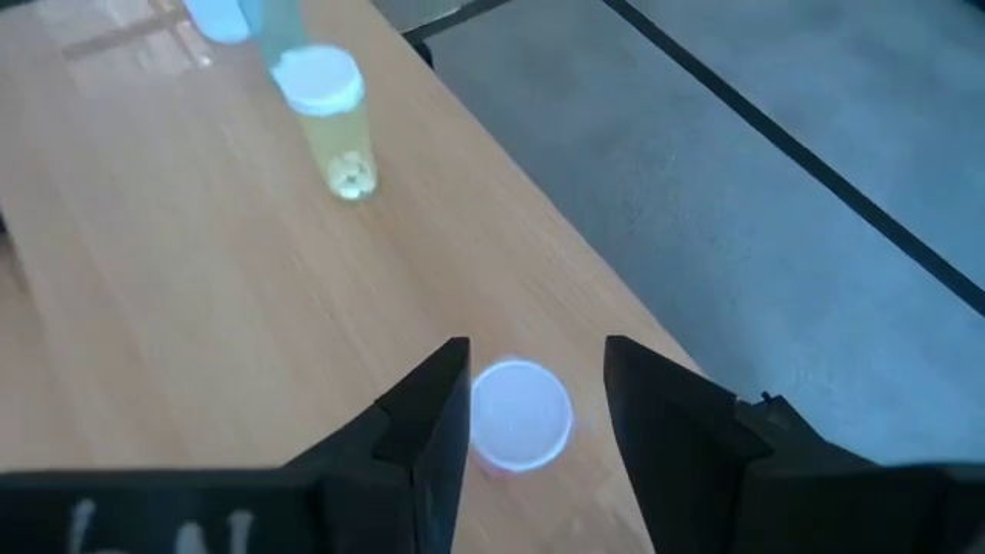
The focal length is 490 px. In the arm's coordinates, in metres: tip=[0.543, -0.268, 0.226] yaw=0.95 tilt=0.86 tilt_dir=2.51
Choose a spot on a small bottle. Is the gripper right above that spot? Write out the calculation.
Small bottle: pixel (316, 74)
Spot straight below the gripper: (515, 429)
Gap right in the picture ≈ -0.072 m
Gap up in the picture ≈ 0.106 m
Picture right, in the arm's axes = (cos(yaw), sin(yaw)) = (cos(0.95), sin(0.95)) = (0.582, 0.813)
Picture up, in the arm's axes = (-sin(yaw), cos(yaw)) = (-0.813, 0.582)
Move = gap right * picture right + gap up * picture up = -0.072 * (0.582, 0.813) + 0.106 * (-0.813, 0.582) = (-0.128, 0.003) m
Goal = tip + move = (0.543, -0.268) + (-0.128, 0.003) = (0.415, -0.265) m
Length of the move = sqrt((-0.128)^2 + 0.003^2) = 0.128 m
Lined up (within 0.02 m)? 0.128 >= 0.02, so no
